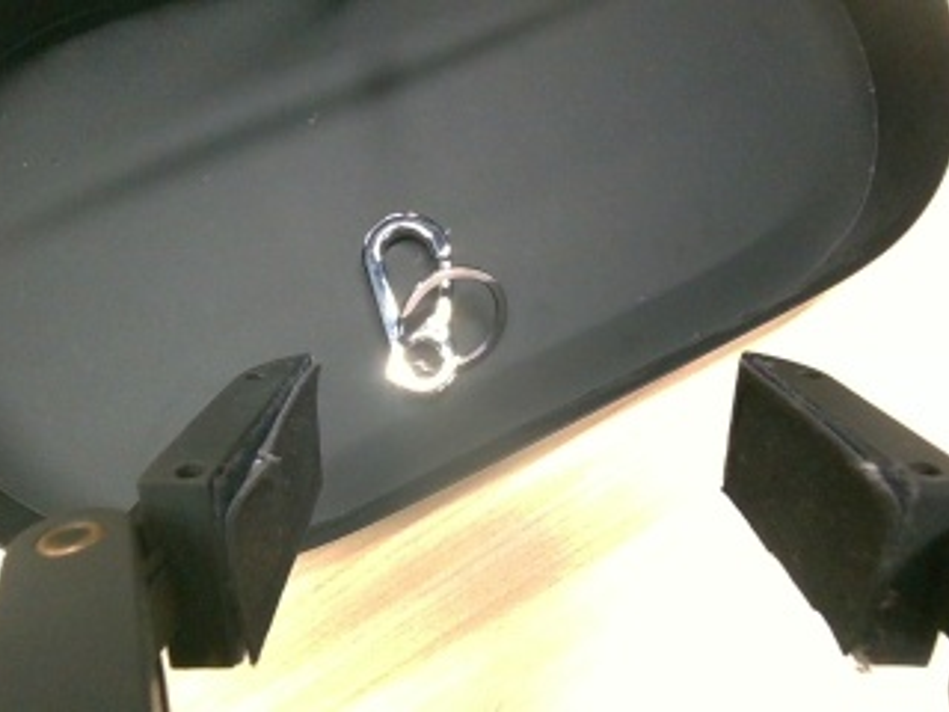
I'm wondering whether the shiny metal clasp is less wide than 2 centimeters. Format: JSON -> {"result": false}
